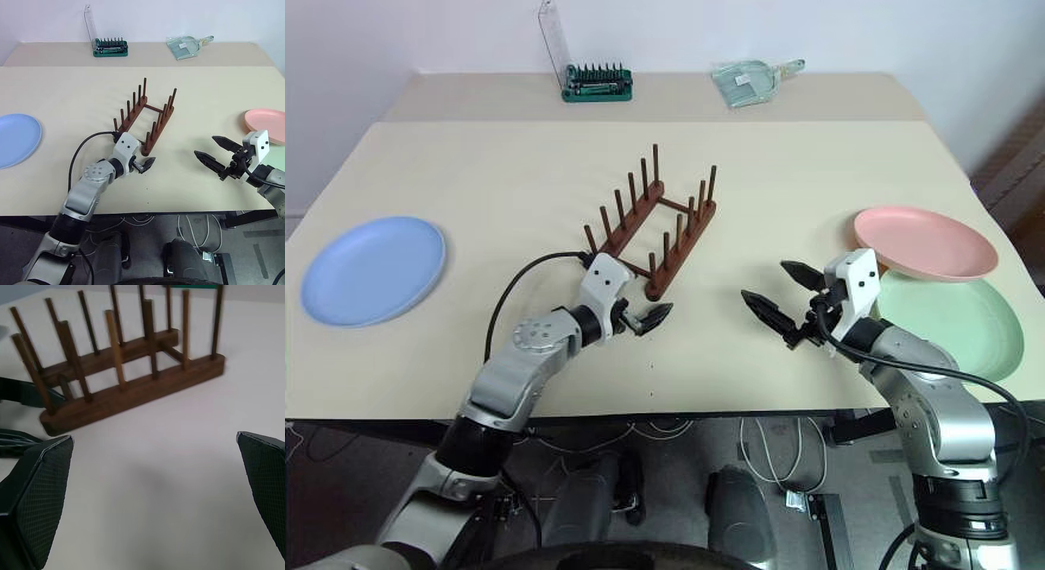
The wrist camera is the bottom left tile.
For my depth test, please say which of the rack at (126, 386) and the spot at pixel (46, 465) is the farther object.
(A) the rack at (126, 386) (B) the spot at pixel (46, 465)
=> (A) the rack at (126, 386)
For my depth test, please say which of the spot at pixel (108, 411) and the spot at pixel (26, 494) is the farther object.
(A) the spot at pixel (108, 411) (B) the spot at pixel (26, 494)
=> (A) the spot at pixel (108, 411)
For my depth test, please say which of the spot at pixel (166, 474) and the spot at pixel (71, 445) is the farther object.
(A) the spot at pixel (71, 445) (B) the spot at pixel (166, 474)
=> (B) the spot at pixel (166, 474)
